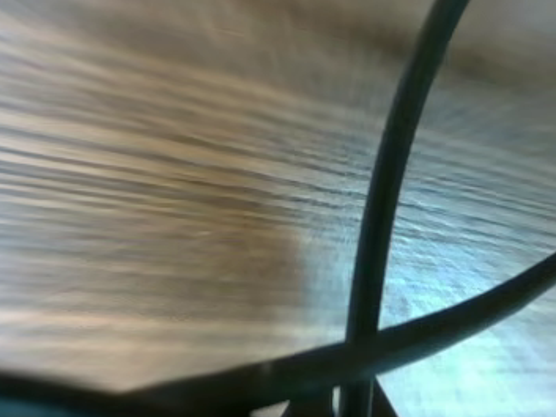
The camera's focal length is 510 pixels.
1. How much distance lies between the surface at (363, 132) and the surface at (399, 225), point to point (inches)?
0.9 in
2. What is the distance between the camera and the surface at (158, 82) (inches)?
3.1 in
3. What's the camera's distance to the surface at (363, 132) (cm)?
8.9 cm
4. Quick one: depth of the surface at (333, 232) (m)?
0.097 m
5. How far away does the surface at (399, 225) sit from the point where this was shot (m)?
0.100 m
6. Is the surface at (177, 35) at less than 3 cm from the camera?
no
